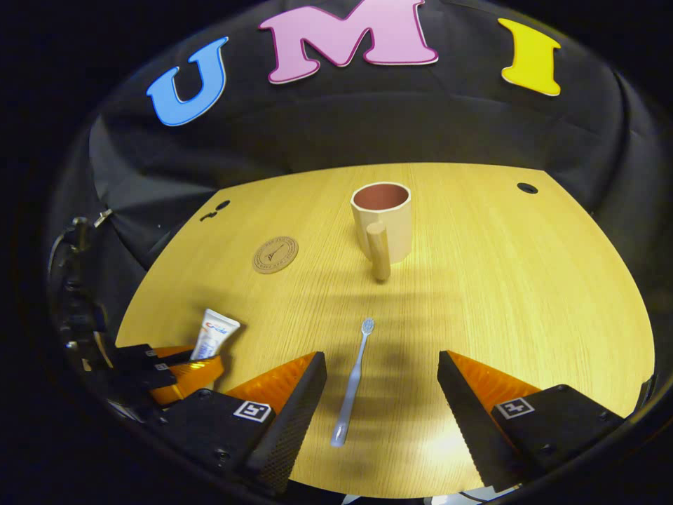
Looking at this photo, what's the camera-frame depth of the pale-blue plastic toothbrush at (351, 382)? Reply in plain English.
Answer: The distance from the camera to the pale-blue plastic toothbrush at (351, 382) is 7.8 in.
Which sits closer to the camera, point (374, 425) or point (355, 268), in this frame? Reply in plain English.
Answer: Of point (374, 425) and point (355, 268), the lower depth value goes to point (374, 425).
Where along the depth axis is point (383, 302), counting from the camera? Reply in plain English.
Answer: The picture puts point (383, 302) at a depth of 10.5 in.
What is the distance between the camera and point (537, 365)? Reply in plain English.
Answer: The camera depth at point (537, 365) is 5.5 in.
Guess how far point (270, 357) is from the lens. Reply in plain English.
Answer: Along the camera's viewing axis, point (270, 357) is 9.7 in out.
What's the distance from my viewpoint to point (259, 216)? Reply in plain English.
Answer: Relative to the camera, point (259, 216) sits at a depth of 19.8 in.
